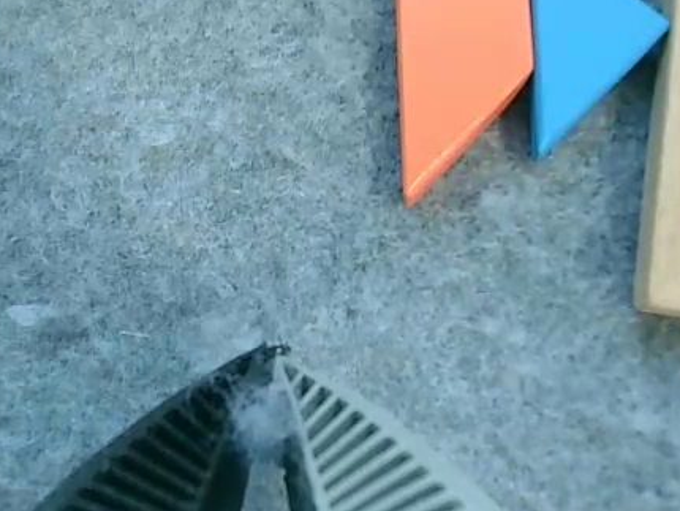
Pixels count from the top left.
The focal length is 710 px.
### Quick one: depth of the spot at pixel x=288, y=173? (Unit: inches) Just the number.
5.8

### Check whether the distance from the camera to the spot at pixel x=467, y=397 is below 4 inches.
Nope

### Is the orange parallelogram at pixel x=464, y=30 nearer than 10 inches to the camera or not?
Yep

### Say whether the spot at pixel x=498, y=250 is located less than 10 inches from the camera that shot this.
Yep

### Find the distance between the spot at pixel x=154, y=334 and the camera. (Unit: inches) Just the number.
5.7

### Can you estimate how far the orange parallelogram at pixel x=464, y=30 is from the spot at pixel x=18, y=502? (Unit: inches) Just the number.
5.0

